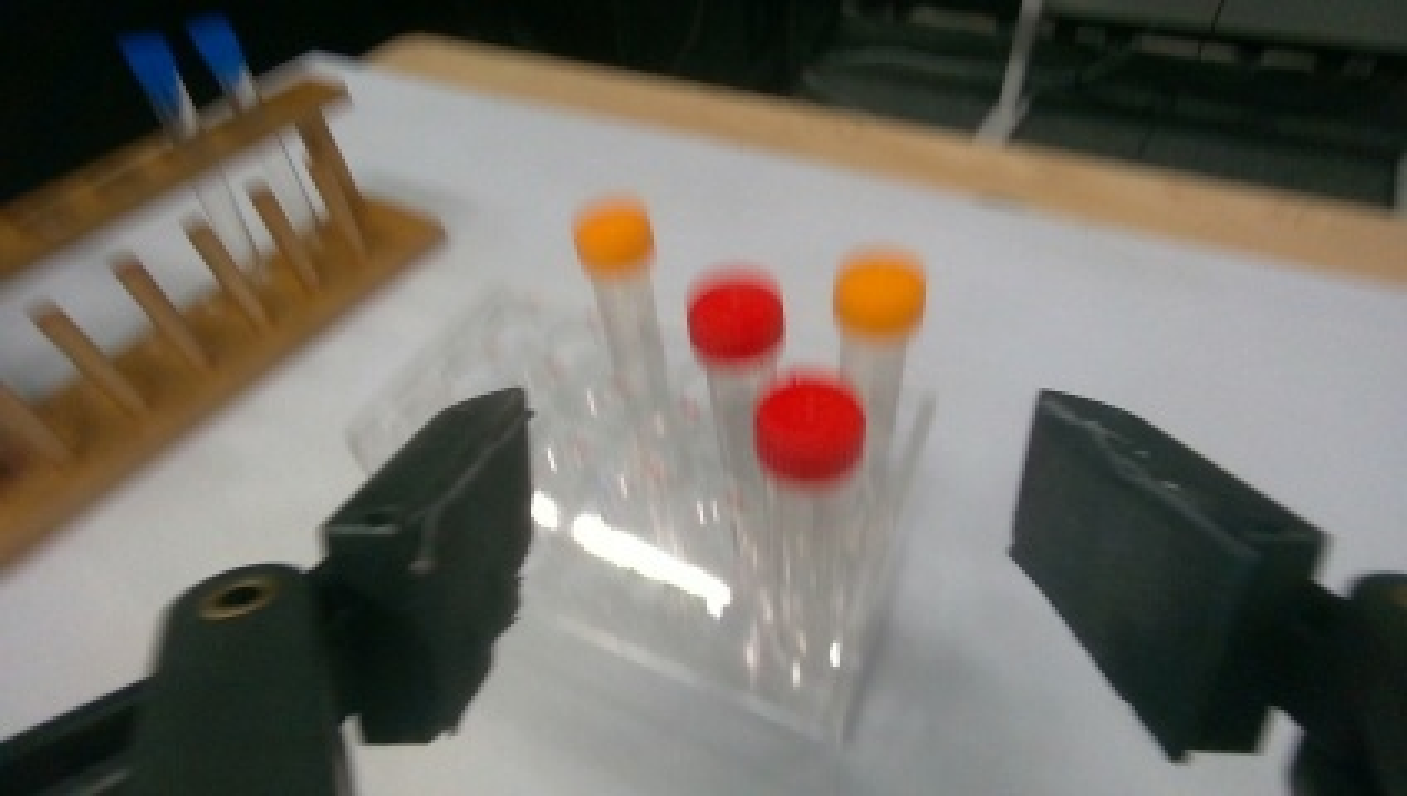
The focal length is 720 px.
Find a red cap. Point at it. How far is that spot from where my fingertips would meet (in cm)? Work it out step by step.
Where the fingertips would meet: at (759, 439), depth ≈ 11.2 cm
Red cap: at (808, 409), depth ≈ 13.3 cm
Forward = object depth - fingertip depth = 13.3 - 11.2 = 2.1 cm
Right of the fingertips ≈ 1.1 cm
Down from the fingertips ≈ -0.4 cm
Distance = sqrt(forward^2 + right^2 + down^2) = sqrt(2.1^2 + 1.1^2 + (-0.4)^2) = 2.4 cm
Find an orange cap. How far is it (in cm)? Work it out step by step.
Location: (881, 290)
Opposite edges: (834, 293), (924, 293)
Size in pixels = 924 - 834 = 90 px
Physical size ≈ 2.0 cm
Depth = focal length * physical size / size in pixels = 720 * 2.0 / 90 = 16.0 cm
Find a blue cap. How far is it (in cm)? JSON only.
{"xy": [144, 44], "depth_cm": 29.2}
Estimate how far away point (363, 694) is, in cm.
7.1
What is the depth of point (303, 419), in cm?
31.8
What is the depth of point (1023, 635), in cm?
22.9
